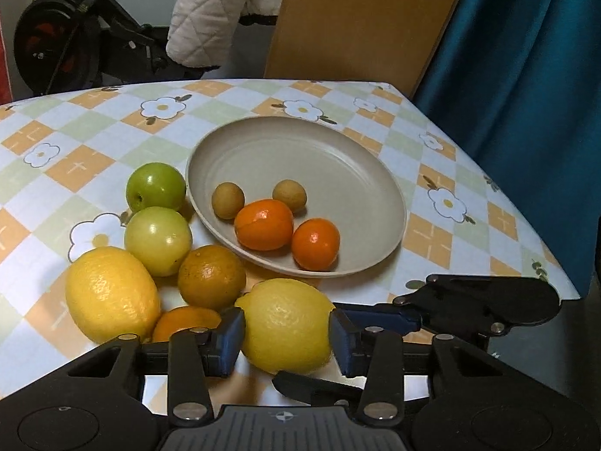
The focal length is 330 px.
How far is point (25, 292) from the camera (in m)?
0.179
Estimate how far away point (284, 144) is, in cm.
33.1
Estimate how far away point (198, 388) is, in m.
0.069
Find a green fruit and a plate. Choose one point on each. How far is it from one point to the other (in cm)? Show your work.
Green fruit: pixel (154, 183), depth ≈ 21.9 cm
Plate: pixel (351, 189), depth ≈ 31.5 cm
Gap across the image ≈ 16.0 cm
Depth gap = 31.5 − 21.9 = 9.6 cm
Total distance = √(gap across the image² + depth gap²) = √(16.0² + 9.6²) = 18.7 cm
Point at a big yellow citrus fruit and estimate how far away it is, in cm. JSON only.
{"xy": [113, 299], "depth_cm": 15.2}
